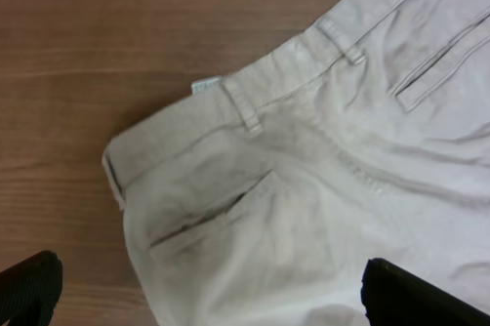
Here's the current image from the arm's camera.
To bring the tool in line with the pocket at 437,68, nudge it right.
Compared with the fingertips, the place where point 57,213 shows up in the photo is higher.
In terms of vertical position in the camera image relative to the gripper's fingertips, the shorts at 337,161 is further up.
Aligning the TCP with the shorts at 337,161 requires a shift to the right.
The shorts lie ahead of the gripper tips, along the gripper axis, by 195 mm.
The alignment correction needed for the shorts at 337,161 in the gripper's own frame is 116 mm to the right and 62 mm down.
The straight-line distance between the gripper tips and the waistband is 217 mm.
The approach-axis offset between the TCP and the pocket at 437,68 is 224 mm.
